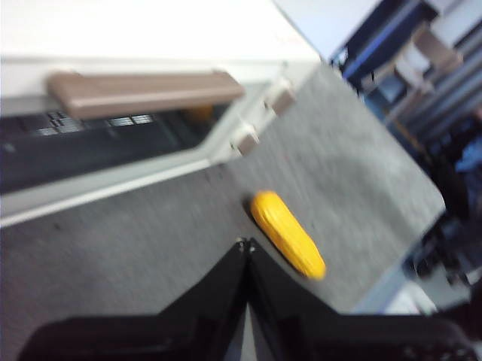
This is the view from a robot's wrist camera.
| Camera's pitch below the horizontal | 39 degrees |
